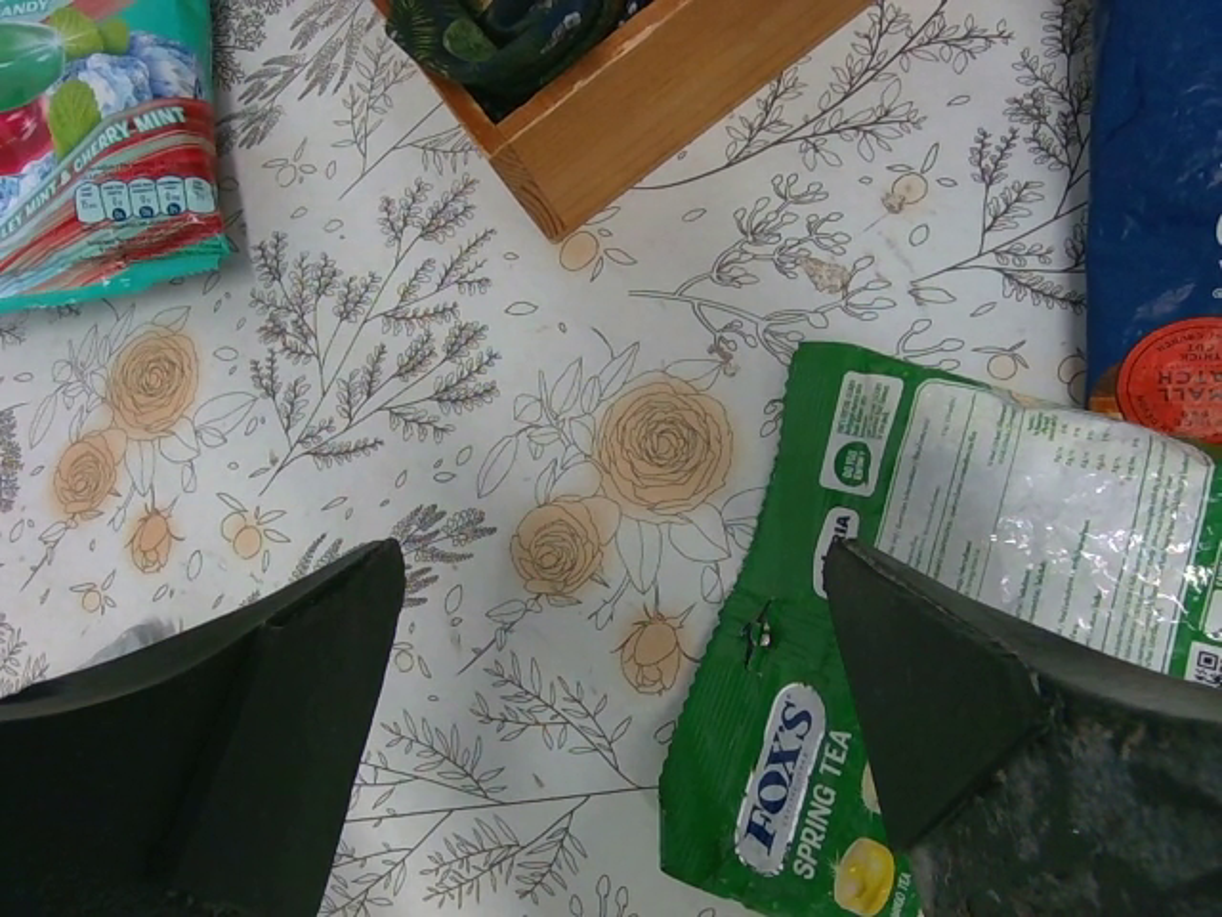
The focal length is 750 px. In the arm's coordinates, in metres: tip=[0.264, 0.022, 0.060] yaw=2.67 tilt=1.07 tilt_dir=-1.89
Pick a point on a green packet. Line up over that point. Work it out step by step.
Green packet: at (1075, 520)
Where the gripper would land: (671, 570)
Error right in the picture ≈ 0.091 m
Error up in the picture ≈ 0.007 m
Picture right, in the arm's axes = (cos(yaw), sin(yaw)) = (cos(2.67), sin(2.67)) = (-0.891, 0.454)
Picture up, in the arm's axes = (-sin(yaw), cos(yaw)) = (-0.454, -0.891)
Move = error right × picture right + error up × picture up = 0.091 × (-0.891, 0.454) + 0.007 × (-0.454, -0.891) = (-0.084, 0.035) m
Target = tip + move = (0.264, 0.022) + (-0.084, 0.035) = (0.180, 0.057) m
Distance to move = √((-0.084)² + 0.035²) = 0.091 m
Lined up to begin with (within 0.02 m)? 0.091 ≥ 0.02, so no
